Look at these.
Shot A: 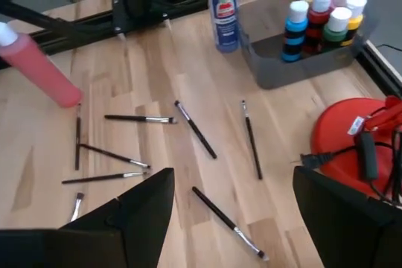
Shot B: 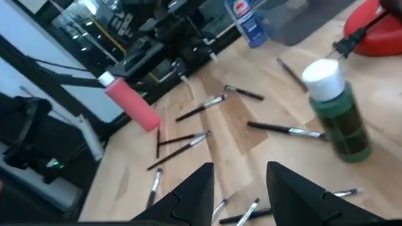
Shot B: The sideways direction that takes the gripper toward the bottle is right.
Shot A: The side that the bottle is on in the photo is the left.
